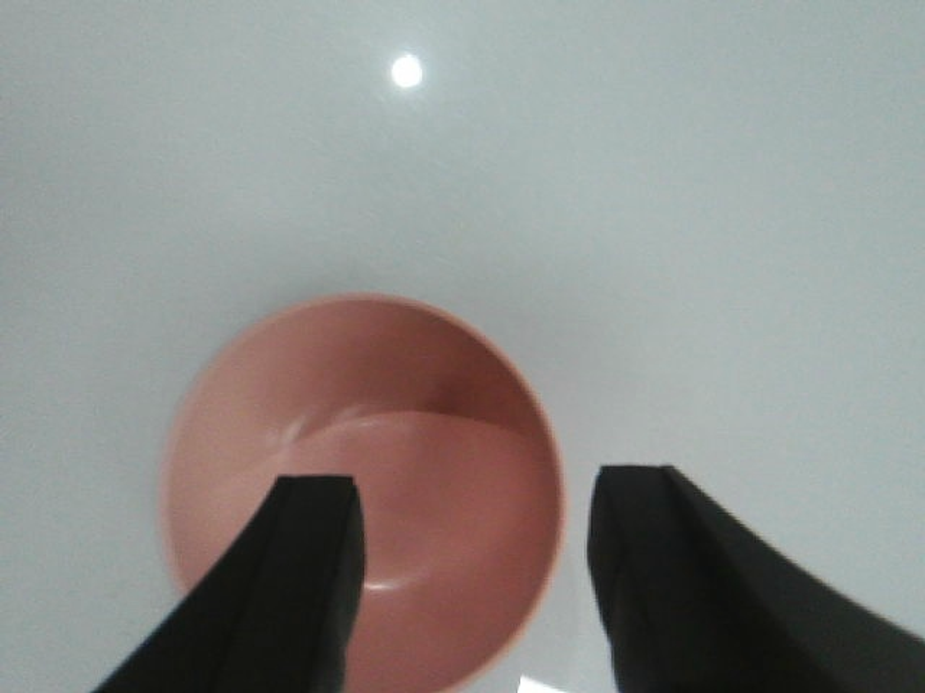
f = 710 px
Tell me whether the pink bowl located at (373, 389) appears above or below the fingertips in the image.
above
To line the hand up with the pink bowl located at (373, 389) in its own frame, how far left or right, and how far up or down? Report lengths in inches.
left 1.4 inches, then down 1.6 inches
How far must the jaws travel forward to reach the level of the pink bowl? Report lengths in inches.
~5.4 inches
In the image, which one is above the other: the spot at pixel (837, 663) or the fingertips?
the fingertips
